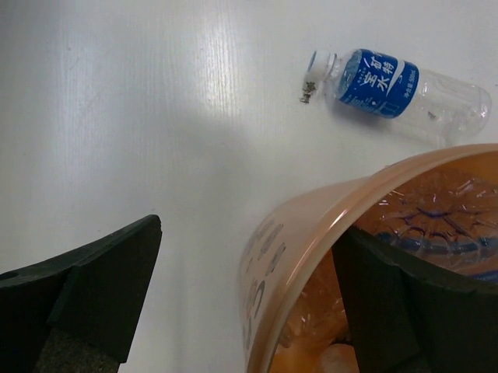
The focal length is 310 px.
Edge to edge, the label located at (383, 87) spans 6.8 cm.
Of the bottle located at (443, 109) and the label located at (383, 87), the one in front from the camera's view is the label.
